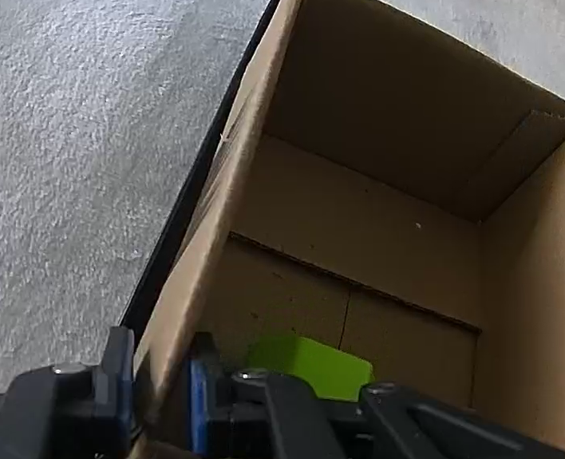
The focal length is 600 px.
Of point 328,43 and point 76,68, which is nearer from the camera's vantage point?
point 328,43

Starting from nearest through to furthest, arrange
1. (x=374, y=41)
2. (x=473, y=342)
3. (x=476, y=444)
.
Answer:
(x=476, y=444) → (x=374, y=41) → (x=473, y=342)

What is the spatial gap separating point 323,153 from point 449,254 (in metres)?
0.076

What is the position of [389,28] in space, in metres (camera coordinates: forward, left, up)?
(0.220, -0.044, 0.077)

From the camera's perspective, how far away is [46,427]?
2.97 inches

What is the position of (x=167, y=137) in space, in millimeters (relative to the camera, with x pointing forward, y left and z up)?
(270, 53, 43)

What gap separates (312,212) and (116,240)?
0.084m

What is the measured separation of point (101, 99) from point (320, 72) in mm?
106

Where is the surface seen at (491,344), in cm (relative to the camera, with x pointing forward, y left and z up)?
(24.1, -9.1, -4.9)

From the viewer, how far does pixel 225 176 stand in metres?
0.156

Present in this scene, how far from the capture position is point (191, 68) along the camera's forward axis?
30.3cm

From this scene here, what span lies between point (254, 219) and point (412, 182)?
0.274 ft

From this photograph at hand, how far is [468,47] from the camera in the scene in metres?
0.223

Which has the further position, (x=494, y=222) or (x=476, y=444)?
(x=494, y=222)

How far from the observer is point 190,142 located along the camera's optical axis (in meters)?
0.272

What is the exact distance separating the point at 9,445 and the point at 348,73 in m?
0.204

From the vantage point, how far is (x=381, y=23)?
22.0 centimetres

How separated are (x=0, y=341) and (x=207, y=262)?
0.354 feet

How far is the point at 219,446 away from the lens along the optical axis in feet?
0.321

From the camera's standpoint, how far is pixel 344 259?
0.813 feet

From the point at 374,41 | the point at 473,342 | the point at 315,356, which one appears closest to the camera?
the point at 315,356

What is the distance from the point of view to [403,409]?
9.1 cm

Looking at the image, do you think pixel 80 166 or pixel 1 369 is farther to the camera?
pixel 80 166
